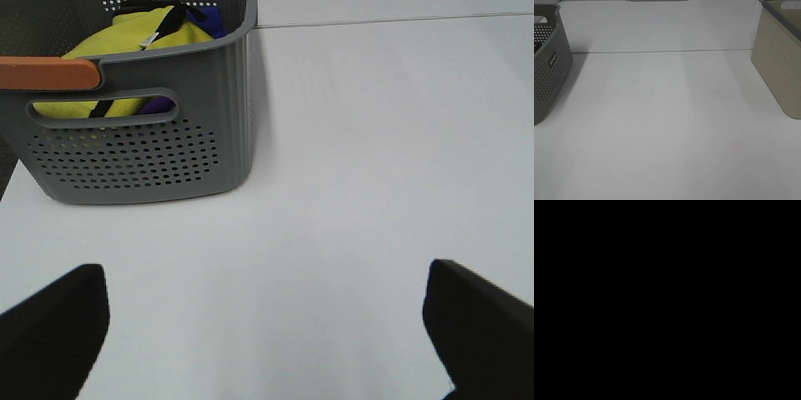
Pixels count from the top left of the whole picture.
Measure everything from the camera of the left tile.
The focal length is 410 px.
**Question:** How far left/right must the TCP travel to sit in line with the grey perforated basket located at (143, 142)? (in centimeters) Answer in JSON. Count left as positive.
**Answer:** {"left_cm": 10.2}

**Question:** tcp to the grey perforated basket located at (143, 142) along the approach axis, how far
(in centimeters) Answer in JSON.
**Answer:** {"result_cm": 24.5}

